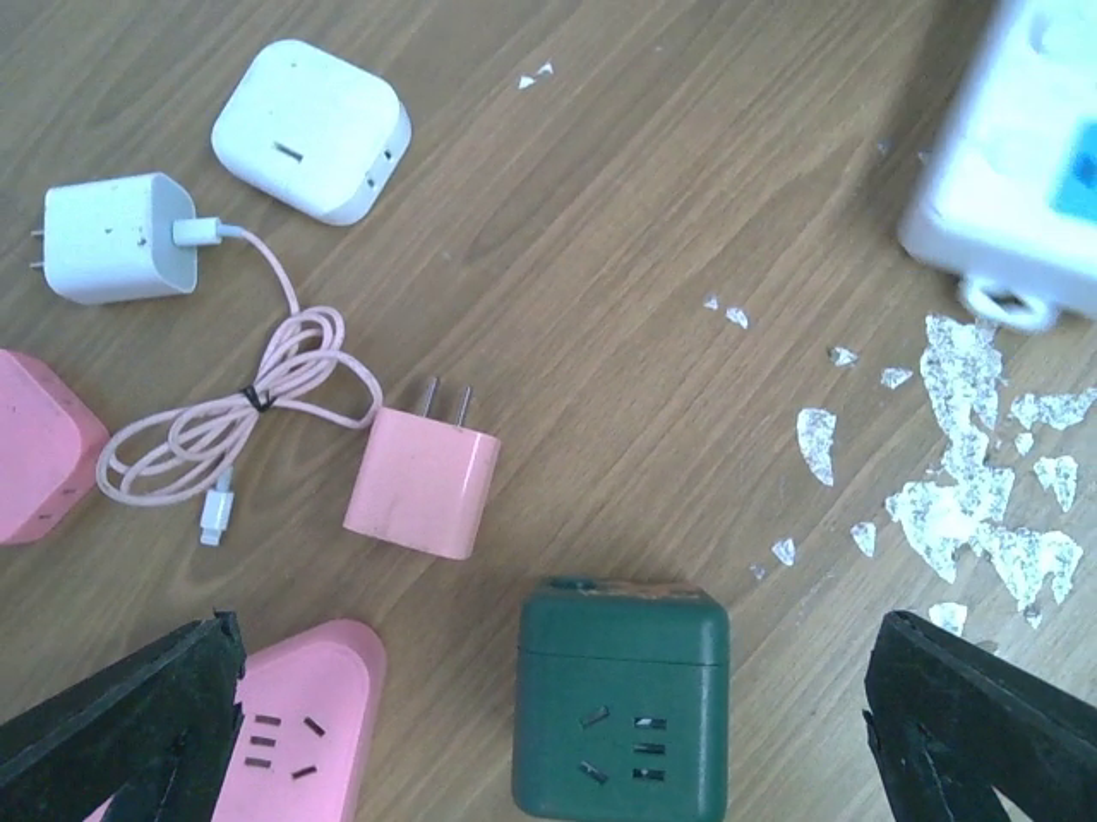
### To lose sight of the white square block at (312, 131) as quickly as possible by panning, which way should the camera go, left or right?
Right.

### Sorting the white charger at (112, 240) and the pink charger at (424, 485) by pixel row counted from the top, largest first, which ends up first in the list: the white charger at (112, 240) or the pink charger at (424, 485)?
The pink charger.

### To narrow the gap between the pink charger at (424, 485) and the white charger at (112, 240) by nudging only the white charger at (112, 240), which side of the white charger at (112, 240) do you touch, right or left, in the camera's view?
Left.

### To put the white charger at (112, 240) on the opposite side of the pink charger at (424, 485) in the camera's view, should it be moved right or left?
Right.

### To drag the white square block at (312, 131) away from the centre of the photo, which way should it be pulled, right or left?
Left.

